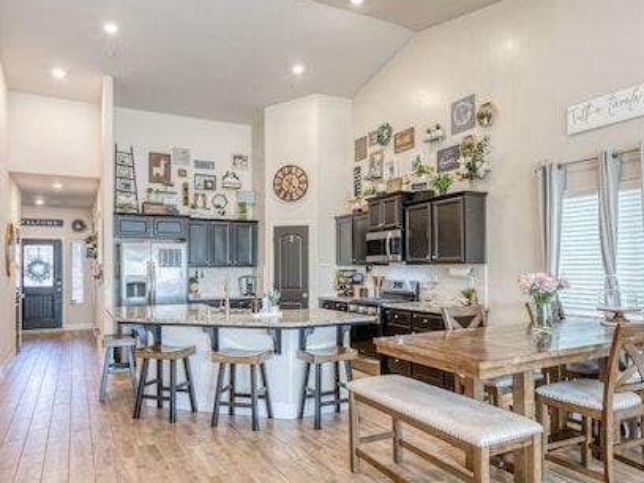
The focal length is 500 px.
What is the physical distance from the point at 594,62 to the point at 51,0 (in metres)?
5.44

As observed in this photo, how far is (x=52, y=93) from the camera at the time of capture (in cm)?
753

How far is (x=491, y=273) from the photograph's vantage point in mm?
5376

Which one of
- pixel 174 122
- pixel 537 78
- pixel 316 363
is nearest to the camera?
pixel 316 363

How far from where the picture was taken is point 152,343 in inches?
196

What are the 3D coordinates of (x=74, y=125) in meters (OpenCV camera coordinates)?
(-3.76, -1.75, 7.75)

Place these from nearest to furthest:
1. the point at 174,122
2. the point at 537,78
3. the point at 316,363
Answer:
the point at 316,363
the point at 537,78
the point at 174,122

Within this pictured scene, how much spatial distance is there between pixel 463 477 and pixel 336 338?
7.27 ft

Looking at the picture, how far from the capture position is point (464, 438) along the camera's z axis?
2.32 meters

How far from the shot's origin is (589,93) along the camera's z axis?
14.6 ft

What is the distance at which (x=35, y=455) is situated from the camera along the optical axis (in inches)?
143

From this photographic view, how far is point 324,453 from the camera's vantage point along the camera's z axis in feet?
11.7

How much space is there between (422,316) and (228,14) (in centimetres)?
412

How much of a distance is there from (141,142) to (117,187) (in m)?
0.84

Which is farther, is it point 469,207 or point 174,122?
point 174,122

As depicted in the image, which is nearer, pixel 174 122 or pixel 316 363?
pixel 316 363

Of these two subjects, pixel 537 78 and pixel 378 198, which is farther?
pixel 378 198

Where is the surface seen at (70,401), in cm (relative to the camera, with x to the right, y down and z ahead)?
(-260, 166, 513)

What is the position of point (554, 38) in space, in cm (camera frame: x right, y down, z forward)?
(220, -191, 479)

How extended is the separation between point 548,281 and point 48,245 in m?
11.0

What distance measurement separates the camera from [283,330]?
4.54 meters

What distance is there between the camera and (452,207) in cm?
551

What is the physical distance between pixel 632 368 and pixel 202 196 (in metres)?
6.90
